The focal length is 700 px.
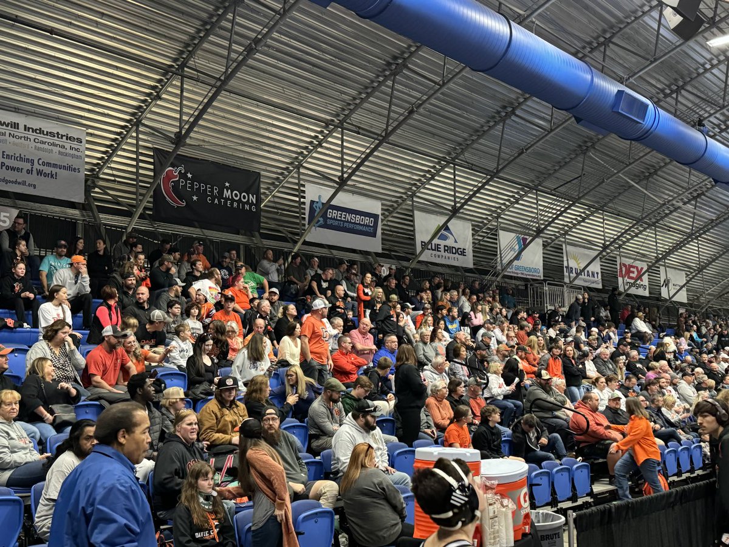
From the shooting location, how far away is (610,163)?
21156 millimetres

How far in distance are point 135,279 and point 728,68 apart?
49.5 ft

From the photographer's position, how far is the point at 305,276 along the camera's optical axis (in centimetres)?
1555

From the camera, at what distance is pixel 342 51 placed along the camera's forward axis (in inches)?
554

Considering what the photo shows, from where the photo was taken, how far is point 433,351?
12078 mm

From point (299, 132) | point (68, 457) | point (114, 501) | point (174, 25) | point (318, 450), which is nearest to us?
point (114, 501)

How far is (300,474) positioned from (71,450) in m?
1.88

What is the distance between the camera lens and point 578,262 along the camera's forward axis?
22.8 m

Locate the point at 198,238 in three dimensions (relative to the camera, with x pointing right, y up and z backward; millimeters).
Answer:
(-3925, 828, -16516)

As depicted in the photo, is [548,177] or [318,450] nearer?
[318,450]

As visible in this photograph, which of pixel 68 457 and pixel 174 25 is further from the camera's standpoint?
pixel 174 25

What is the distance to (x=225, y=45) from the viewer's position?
42.9ft

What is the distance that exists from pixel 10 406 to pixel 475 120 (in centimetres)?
1418

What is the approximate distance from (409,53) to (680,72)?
7.83m

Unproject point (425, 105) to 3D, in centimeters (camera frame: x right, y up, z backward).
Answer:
(142, 390, -1616)

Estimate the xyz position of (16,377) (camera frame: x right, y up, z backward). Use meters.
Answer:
(-3.48, -1.04, -6.96)

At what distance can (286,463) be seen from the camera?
19.0 feet

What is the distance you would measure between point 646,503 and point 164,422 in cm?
408

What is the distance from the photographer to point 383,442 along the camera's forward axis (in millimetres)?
6805

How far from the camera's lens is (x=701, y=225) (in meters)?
26.5

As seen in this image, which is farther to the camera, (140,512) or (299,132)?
(299,132)

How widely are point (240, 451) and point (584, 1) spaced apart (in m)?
13.1

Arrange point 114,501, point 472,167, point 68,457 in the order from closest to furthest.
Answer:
1. point 114,501
2. point 68,457
3. point 472,167
